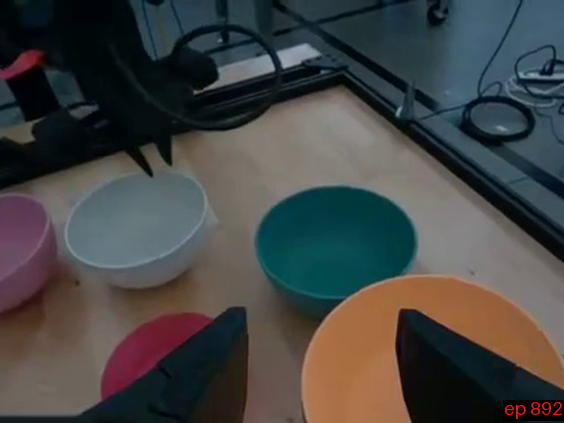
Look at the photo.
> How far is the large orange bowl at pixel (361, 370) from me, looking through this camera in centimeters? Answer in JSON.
{"estimate_cm": 35.6}
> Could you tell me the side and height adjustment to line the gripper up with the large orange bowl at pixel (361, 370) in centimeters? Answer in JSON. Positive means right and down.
{"right_cm": 5.7, "down_cm": 15.7}
